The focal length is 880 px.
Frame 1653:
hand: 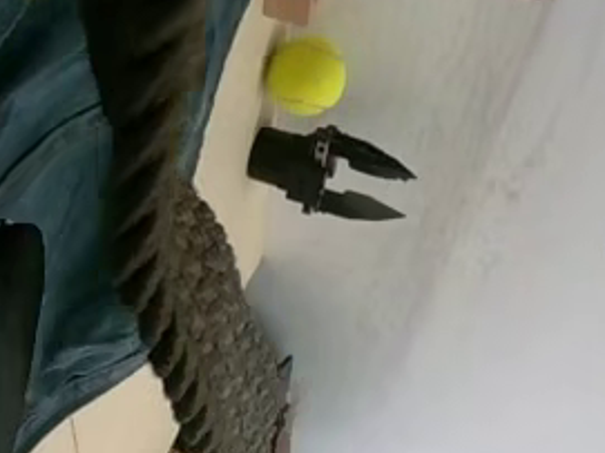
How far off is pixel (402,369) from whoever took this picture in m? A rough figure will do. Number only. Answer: 0.95
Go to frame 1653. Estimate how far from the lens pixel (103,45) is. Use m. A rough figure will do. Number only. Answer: 0.06
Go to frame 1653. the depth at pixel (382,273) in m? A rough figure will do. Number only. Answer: 0.89
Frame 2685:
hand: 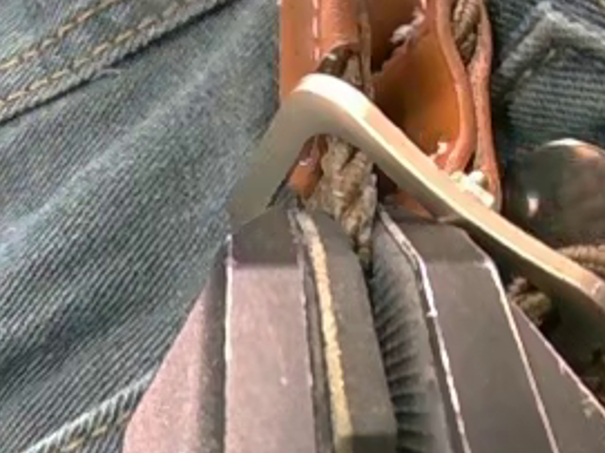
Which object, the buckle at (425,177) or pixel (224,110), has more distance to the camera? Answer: pixel (224,110)
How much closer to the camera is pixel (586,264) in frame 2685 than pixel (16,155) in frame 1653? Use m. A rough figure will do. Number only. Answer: 0.18
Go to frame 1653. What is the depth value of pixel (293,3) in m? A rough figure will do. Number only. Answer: 0.59
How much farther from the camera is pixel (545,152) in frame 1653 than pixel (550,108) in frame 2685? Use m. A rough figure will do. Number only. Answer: 0.67
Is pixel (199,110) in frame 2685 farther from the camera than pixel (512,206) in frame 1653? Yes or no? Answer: no
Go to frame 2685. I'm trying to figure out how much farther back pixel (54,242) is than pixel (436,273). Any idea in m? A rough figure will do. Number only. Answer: 0.06
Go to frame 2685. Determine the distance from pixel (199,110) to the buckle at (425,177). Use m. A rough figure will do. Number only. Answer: 0.05
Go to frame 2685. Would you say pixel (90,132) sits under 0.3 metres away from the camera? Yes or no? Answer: yes
